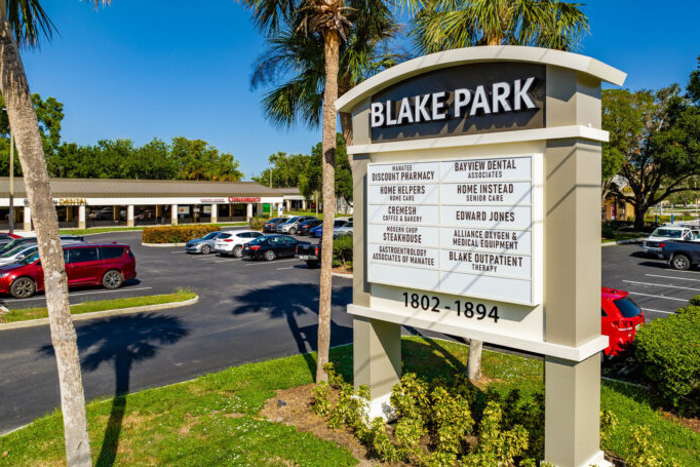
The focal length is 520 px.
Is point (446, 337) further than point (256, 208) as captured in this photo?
No

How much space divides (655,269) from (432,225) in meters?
22.8

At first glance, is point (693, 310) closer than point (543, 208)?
No

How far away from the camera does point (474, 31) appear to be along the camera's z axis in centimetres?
1050

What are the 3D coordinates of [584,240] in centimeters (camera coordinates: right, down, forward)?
(264, 8, 578)

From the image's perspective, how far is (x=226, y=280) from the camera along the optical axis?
886 inches

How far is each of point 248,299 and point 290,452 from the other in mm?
11844

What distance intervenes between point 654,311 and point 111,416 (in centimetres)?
1502

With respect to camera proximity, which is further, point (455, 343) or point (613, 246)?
point (613, 246)

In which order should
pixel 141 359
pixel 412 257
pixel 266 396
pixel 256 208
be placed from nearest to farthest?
1. pixel 412 257
2. pixel 266 396
3. pixel 141 359
4. pixel 256 208

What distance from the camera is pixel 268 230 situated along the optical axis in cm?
4933

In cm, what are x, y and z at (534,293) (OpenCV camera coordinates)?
(211, 68, 588)

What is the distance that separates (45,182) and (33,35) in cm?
266

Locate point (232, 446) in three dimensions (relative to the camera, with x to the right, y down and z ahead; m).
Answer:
(-1.59, 2.90, 7.06)

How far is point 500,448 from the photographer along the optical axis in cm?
595

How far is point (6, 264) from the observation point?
1999 cm

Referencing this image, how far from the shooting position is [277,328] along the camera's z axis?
1420cm

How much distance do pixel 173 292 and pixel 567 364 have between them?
1657 cm

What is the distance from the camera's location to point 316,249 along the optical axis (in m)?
25.7

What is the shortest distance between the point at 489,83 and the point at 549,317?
2.93 meters

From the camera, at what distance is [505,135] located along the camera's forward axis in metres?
6.19

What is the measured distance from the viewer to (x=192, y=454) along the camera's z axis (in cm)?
687

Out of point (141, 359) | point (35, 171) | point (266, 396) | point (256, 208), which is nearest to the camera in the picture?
point (35, 171)
